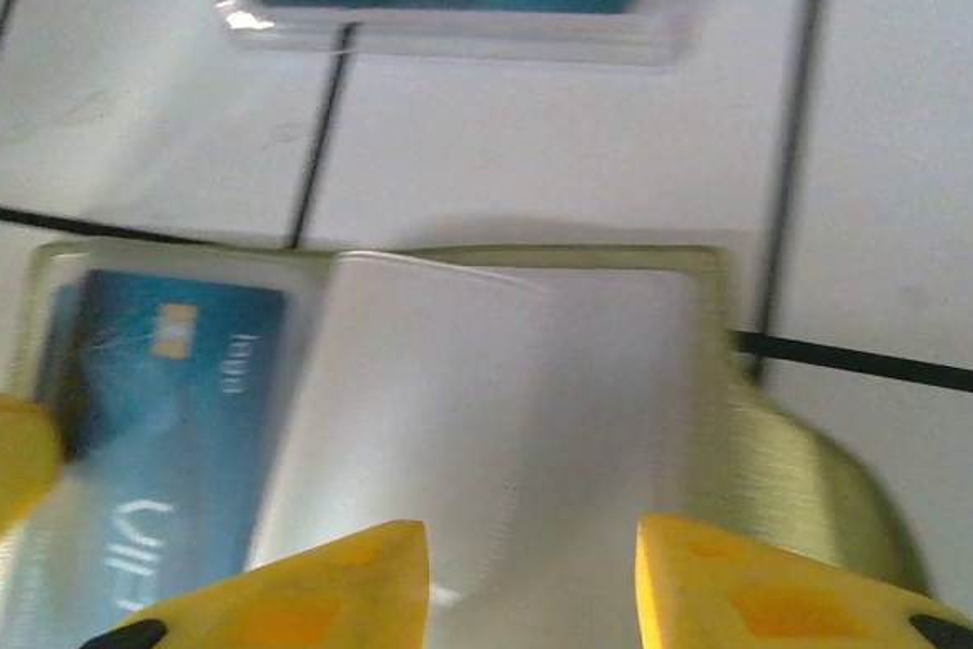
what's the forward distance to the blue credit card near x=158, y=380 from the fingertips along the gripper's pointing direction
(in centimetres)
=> Approx. 4.3 centimetres
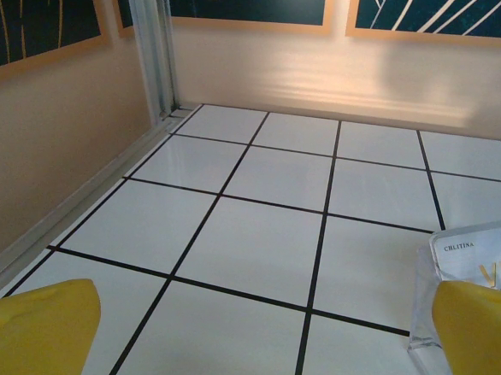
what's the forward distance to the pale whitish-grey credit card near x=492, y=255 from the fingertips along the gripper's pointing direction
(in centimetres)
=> Approx. 7.5 centimetres
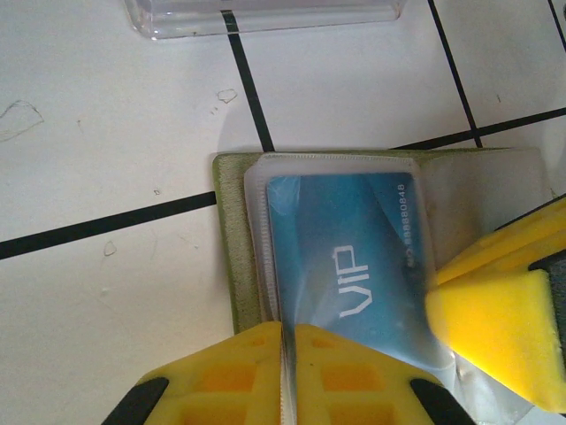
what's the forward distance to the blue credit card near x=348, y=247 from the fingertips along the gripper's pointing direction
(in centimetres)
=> Approx. 2.3 centimetres
